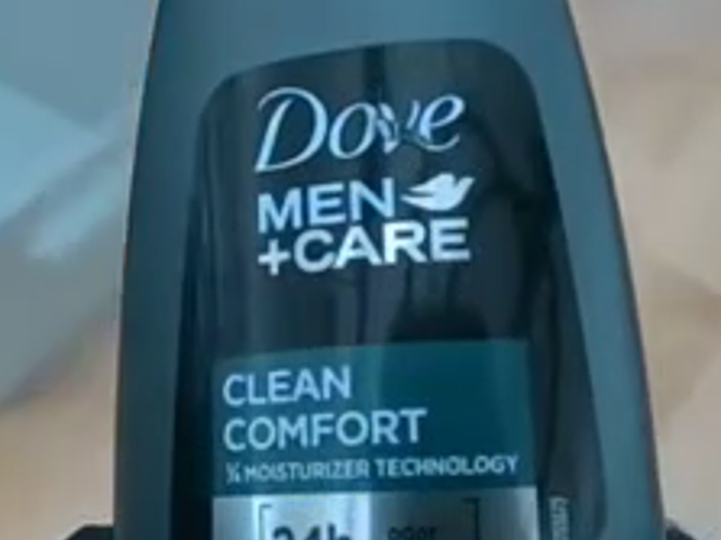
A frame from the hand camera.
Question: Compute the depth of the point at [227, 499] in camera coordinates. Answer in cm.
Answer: 8.0 cm.

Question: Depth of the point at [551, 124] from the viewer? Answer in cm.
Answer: 8.6 cm.

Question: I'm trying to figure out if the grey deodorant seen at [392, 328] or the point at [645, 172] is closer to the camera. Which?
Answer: The grey deodorant seen at [392, 328].

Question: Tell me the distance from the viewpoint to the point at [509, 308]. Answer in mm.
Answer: 80 mm.

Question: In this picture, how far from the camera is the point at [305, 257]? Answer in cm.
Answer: 8.2 cm.

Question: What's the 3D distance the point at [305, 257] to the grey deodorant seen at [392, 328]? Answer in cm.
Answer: 0.9 cm.

